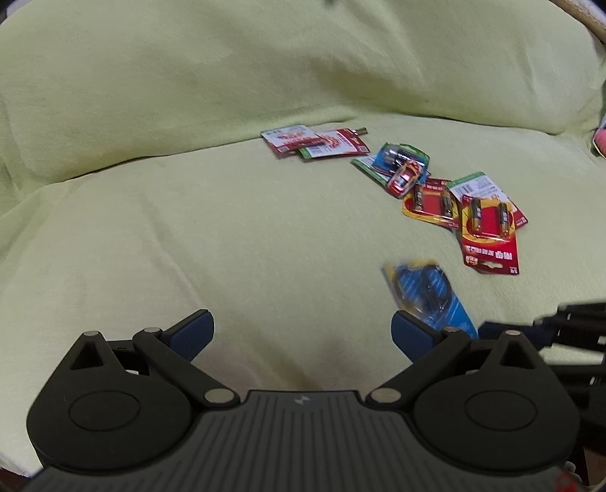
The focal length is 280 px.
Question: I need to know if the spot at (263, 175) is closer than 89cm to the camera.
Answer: Yep

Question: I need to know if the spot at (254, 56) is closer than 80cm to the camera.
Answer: Yep

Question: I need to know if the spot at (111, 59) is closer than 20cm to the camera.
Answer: Nope

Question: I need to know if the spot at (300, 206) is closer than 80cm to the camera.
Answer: Yep

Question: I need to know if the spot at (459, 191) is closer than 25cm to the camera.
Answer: Nope

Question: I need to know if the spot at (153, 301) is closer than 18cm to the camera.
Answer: Nope

